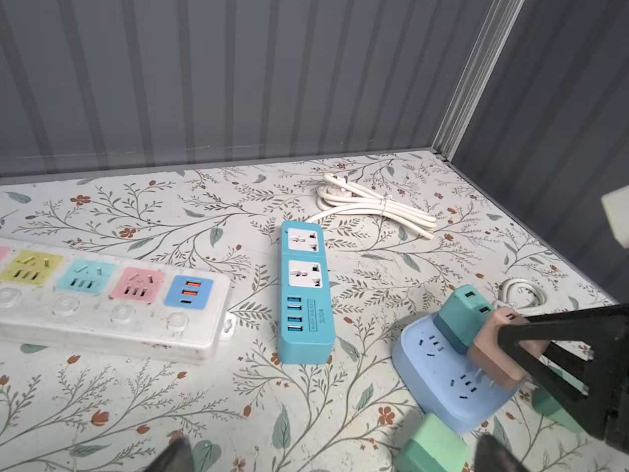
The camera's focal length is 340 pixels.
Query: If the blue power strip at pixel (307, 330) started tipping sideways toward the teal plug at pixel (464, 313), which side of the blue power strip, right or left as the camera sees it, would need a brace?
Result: right
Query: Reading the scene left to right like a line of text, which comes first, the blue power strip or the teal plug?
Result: the blue power strip
